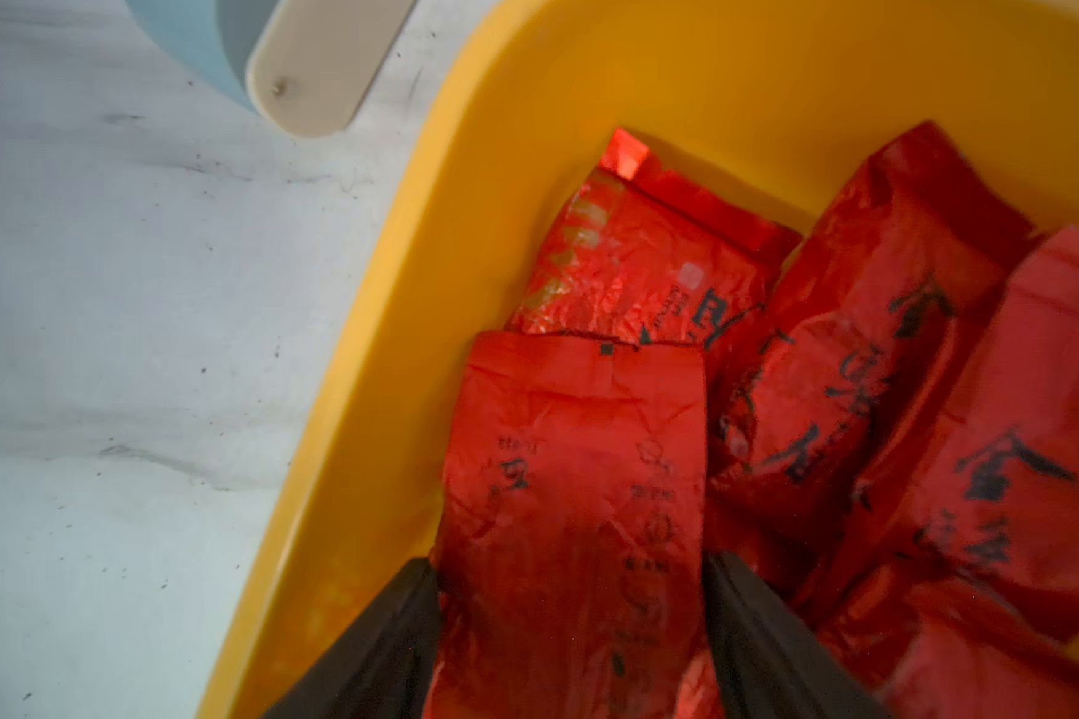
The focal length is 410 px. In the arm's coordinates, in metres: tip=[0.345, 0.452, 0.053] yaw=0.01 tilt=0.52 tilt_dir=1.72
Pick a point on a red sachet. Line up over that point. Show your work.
Red sachet: pixel (570, 538)
Going straight down, the gripper lands at: (571, 577)
Error right in the image ≈ 0.001 m
Error up in the image ≈ 0.013 m
Image right, in the arm's axes = (cos(yaw), sin(yaw)) = (cos(0.01), sin(0.01)) = (1.000, 0.010)
Image up, in the arm's axes = (-sin(yaw), cos(yaw)) = (-0.010, 1.000)
Move = error right · image right + error up · image up = 0.001 · (1.000, 0.010) + 0.013 · (-0.010, 1.000) = (0.001, 0.013) m
Goal = tip + move = (0.345, 0.452) + (0.001, 0.013) = (0.346, 0.465) m
Length of the move = √(0.001² + 0.013²) = 0.013 m
Lined up to begin with (within 0.02 m)? 0.013 < 0.02, so yes
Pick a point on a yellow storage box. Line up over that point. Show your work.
Yellow storage box: pixel (774, 75)
Going straight down, the gripper lands at: (571, 577)
Error right in the image ≈ 0.043 m
Error up in the image ≈ 0.102 m
Image right, in the arm's axes = (cos(yaw), sin(yaw)) = (cos(0.01), sin(0.01)) = (1.000, 0.010)
Image up, in the arm's axes = (-sin(yaw), cos(yaw)) = (-0.010, 1.000)
Move = error right · image right + error up · image up = 0.043 · (1.000, 0.010) + 0.102 · (-0.010, 1.000) = (0.042, 0.102) m
Goal = tip + move = (0.345, 0.452) + (0.042, 0.102) = (0.387, 0.554) m
Length of the move = √(0.042² + 0.102²) = 0.110 m
Lined up to begin with (within 0.02 m)? 0.110 ≥ 0.02, so no
